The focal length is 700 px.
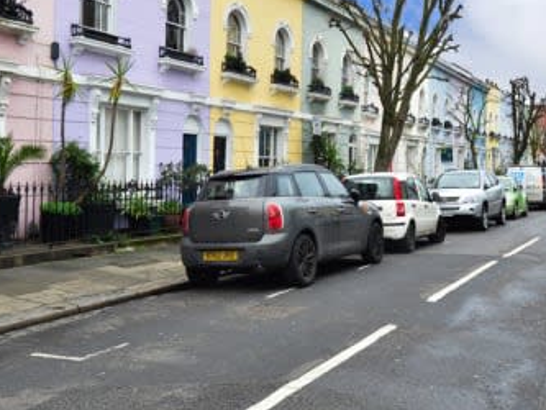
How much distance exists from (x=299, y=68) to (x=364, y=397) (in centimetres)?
1851

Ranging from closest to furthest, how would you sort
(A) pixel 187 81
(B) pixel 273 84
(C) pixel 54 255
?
(C) pixel 54 255
(A) pixel 187 81
(B) pixel 273 84

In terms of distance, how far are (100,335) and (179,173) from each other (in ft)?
29.9

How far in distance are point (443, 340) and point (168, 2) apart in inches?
490

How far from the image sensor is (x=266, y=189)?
1007cm

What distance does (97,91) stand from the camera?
14473 millimetres

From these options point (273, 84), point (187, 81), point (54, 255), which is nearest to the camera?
point (54, 255)

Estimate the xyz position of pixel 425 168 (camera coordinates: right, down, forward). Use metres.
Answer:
(7.67, -1.87, 35.04)

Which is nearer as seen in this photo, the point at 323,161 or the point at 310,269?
the point at 310,269

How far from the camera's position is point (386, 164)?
2441 cm

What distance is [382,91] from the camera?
24.3m

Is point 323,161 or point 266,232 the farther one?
point 323,161

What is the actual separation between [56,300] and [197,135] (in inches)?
376

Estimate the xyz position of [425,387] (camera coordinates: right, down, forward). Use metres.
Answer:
(1.17, 1.39, 5.45)

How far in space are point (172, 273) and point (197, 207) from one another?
1533mm

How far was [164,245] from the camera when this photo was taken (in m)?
14.5

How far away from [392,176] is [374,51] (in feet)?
42.0

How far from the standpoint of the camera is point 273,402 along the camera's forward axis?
5.10m

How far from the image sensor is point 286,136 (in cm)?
2190

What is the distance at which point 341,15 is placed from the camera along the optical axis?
82.5ft

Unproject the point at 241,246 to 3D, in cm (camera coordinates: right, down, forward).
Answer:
(-42, 57, 971)

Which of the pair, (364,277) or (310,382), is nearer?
(310,382)

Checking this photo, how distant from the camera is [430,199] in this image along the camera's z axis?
53.9 feet
